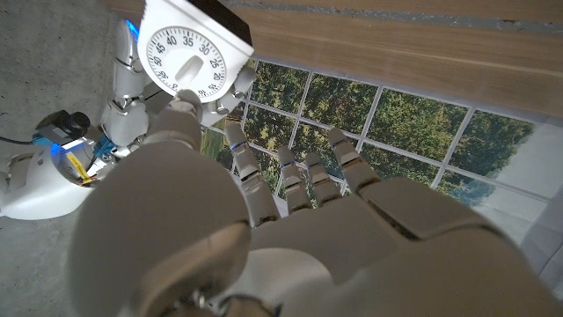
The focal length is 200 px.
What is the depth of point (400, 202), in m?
0.07
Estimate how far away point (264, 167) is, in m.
0.70
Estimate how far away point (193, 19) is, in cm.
15.3
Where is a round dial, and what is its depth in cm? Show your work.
Location: (186, 62)
Edge pixels: (164, 84), (208, 40)
Size in the image = sqrt((208 - 164)**2 + (84 - 40)**2) = 62 px
Actual size ~ 5.6 cm
Depth = focal length * actual size / size in the image = 200 * 5.6 / 62 = 18.1 cm
